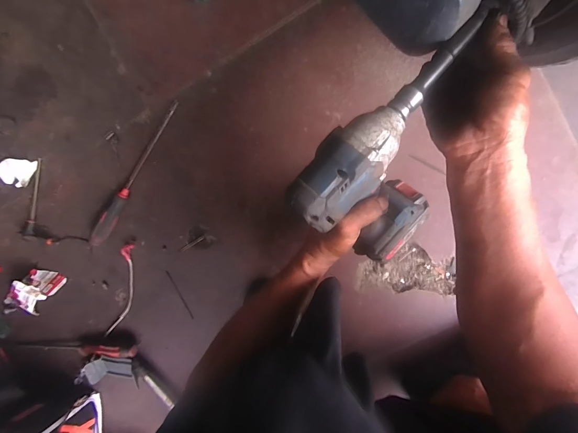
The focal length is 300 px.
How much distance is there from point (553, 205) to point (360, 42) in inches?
16.76

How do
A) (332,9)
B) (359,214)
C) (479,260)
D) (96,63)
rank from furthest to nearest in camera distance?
(96,63) → (332,9) → (359,214) → (479,260)

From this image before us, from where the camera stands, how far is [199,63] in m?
0.536

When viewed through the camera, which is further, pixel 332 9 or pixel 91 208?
pixel 91 208

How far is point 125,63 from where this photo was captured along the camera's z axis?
0.553m

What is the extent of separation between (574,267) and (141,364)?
2.700 feet

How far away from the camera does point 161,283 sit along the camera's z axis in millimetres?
604

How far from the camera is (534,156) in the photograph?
0.508m

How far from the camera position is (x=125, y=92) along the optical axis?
55.2cm

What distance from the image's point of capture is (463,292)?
0.917ft

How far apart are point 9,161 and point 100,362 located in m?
0.455

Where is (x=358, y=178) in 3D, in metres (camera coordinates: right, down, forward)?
(0.062, -0.034, 0.266)

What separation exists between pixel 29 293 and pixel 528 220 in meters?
0.835

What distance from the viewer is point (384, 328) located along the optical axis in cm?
55.3

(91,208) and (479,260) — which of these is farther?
(91,208)

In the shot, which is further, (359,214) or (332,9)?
(332,9)

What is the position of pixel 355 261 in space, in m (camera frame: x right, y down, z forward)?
(0.120, 0.082, 0.545)

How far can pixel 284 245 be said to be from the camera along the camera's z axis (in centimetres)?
55.5

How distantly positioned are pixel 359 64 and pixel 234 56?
0.218 metres

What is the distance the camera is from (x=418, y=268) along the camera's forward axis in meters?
0.544

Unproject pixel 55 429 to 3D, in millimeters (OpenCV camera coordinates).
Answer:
(-414, 377, 530)

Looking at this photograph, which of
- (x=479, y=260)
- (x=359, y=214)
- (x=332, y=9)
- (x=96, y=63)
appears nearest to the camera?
(x=479, y=260)

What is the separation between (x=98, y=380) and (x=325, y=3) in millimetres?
836
